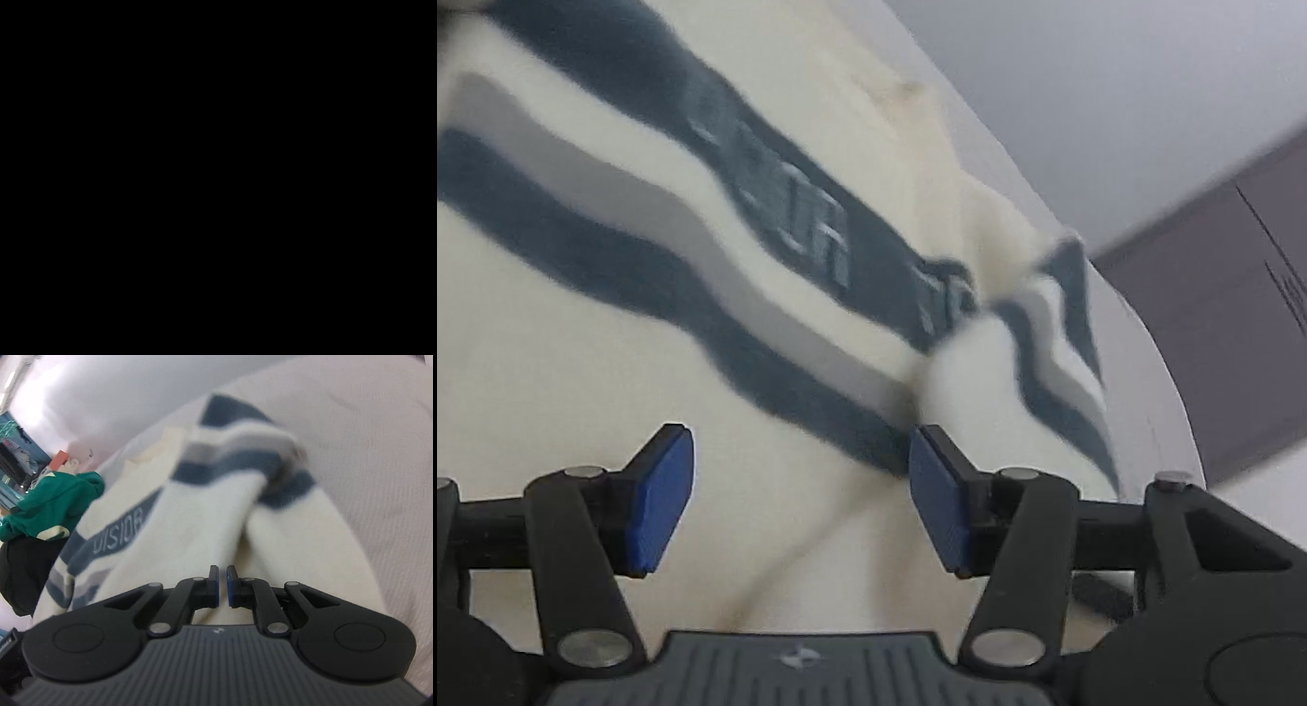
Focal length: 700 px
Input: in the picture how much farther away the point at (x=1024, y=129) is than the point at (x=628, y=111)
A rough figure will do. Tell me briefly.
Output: Roughly 169 cm.
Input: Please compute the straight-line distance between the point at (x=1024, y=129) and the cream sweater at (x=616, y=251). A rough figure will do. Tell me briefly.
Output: Straight line: 191 cm.
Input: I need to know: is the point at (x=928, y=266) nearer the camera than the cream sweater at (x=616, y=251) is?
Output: Nope
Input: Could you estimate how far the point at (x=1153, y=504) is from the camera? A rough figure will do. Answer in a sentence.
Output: The camera is 10 cm from the point at (x=1153, y=504).
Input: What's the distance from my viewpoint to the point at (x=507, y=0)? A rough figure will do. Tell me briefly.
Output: 22 cm from the camera.
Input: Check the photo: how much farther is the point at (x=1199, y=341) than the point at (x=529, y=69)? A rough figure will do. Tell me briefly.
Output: Estimated 157 cm.
